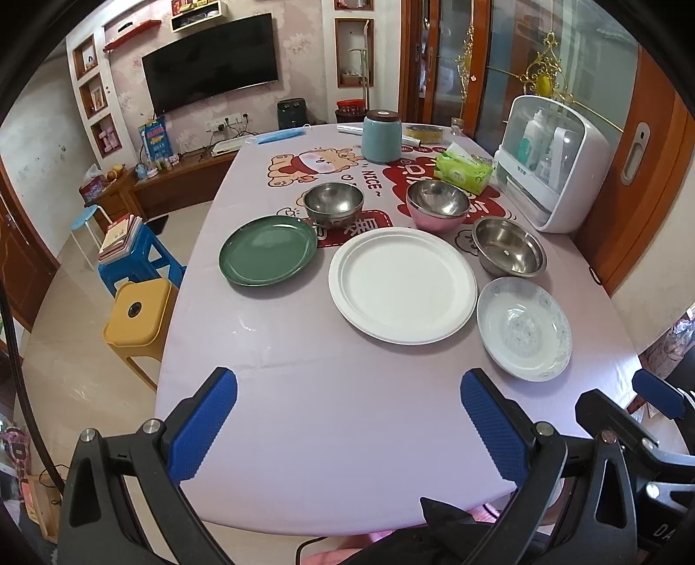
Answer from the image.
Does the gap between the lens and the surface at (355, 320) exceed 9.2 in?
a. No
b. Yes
b
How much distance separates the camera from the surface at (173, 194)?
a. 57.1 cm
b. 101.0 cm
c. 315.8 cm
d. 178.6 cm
d
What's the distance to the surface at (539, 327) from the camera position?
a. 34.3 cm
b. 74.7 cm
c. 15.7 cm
a
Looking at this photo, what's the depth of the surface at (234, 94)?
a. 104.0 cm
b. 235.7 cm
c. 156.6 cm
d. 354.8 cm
c
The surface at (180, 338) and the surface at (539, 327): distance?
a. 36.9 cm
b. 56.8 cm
b
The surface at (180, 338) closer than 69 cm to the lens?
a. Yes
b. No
a
